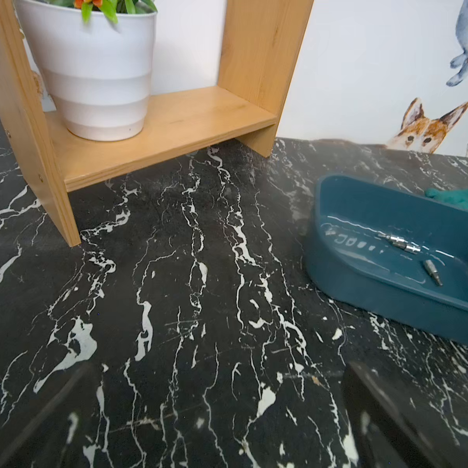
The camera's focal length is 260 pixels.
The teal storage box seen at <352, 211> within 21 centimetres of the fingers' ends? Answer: No.
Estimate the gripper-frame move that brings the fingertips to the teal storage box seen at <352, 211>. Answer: Right: 18.5 centimetres, down: 5.9 centimetres, forward: 27.5 centimetres.
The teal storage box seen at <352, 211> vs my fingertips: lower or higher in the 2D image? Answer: Higher.
